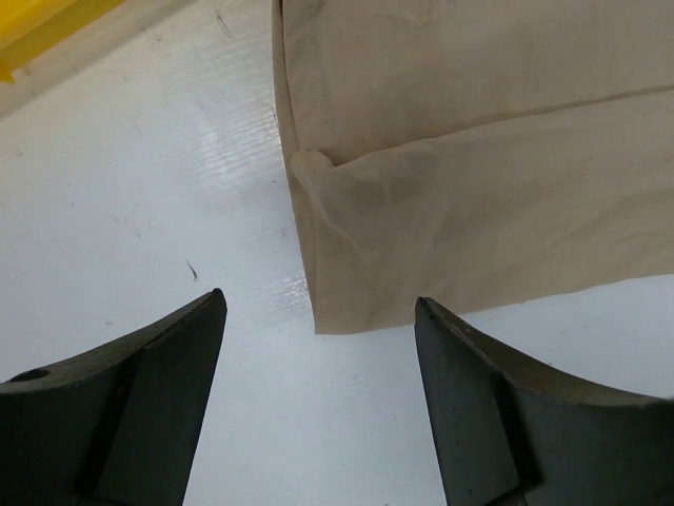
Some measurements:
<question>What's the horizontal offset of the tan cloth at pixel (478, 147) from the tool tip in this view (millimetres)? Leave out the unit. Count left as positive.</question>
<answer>-85</answer>
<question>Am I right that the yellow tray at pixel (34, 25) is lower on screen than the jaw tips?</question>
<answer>no</answer>
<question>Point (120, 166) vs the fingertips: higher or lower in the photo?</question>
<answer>higher</answer>
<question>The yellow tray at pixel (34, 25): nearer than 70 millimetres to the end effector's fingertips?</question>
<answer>no</answer>
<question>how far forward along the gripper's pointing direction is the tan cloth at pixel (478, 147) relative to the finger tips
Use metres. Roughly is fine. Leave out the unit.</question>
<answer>0.11</answer>
